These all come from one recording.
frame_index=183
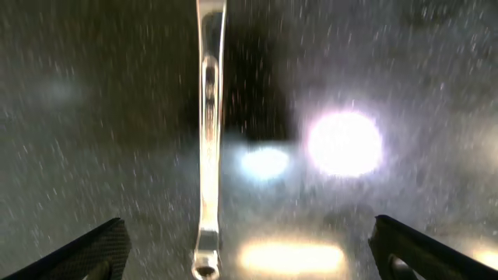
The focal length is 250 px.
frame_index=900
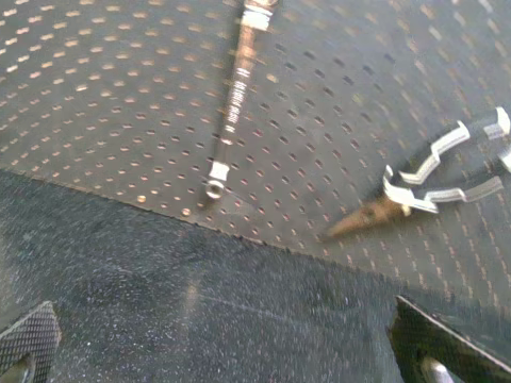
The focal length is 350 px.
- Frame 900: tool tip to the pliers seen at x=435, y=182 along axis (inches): 9.2
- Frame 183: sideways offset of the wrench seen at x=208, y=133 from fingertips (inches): left: 1.0
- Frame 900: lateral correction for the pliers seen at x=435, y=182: right
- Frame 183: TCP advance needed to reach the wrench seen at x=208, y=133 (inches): 2.4
